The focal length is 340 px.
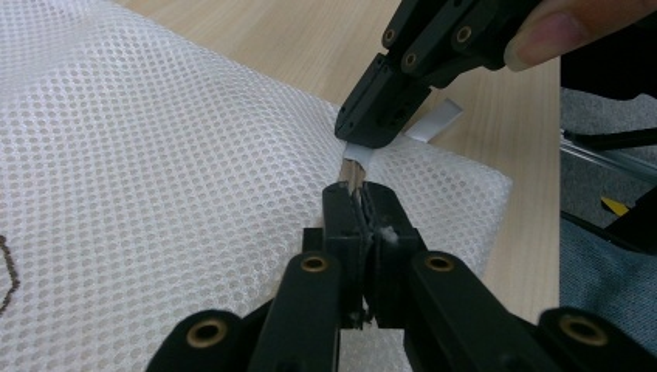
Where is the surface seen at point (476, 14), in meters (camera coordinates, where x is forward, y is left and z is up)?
(0.102, -0.045, 0.052)

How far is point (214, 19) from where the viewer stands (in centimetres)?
20.0

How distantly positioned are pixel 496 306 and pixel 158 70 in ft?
0.576

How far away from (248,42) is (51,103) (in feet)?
0.331

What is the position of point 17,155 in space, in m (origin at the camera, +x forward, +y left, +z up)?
(0.133, 0.124, 0.012)

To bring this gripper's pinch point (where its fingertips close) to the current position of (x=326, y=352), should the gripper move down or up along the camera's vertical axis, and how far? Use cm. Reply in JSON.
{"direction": "down", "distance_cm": 1.7}

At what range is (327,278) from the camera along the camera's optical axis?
0.067m

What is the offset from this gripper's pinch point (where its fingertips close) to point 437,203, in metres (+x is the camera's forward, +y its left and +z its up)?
(0.033, -0.038, 0.000)

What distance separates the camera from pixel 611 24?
9.2cm

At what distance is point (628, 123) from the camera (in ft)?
4.155

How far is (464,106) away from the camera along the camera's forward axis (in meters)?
0.196

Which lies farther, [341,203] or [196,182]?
[196,182]

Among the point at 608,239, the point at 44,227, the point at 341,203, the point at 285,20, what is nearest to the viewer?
the point at 341,203

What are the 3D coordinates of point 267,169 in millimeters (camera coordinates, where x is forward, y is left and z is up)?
(151, 28, 7)

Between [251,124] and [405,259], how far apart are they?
112 mm

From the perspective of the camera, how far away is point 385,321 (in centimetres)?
7.8

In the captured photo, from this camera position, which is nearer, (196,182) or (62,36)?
(196,182)

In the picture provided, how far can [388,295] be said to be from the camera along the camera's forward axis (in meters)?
0.077

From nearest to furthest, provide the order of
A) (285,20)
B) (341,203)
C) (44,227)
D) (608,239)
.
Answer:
(341,203), (44,227), (285,20), (608,239)

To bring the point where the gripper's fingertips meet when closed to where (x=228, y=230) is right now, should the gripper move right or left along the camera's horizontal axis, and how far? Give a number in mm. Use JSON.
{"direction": "left", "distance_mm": 50}

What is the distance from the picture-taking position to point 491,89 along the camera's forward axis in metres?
0.207

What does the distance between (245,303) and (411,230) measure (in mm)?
74

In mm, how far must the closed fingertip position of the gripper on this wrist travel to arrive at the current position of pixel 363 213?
25

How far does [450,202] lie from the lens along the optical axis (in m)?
0.146

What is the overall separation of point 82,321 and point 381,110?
134 mm

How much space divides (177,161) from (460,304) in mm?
130

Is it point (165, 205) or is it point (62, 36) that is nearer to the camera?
point (165, 205)
